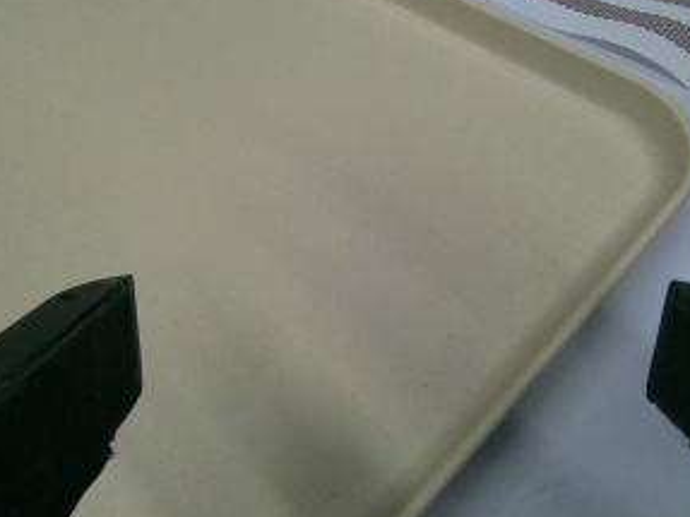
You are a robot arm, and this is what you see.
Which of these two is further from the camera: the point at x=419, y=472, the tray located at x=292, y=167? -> tray located at x=292, y=167
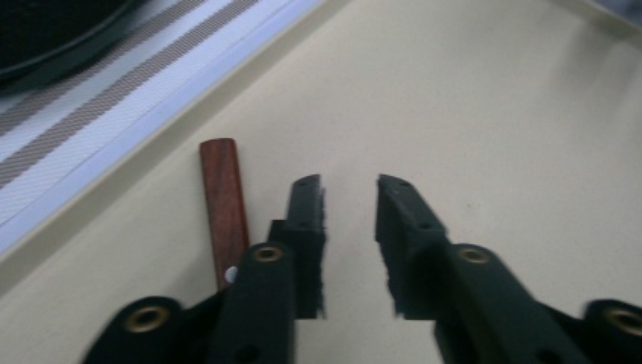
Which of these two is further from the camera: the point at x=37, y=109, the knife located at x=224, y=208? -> point at x=37, y=109
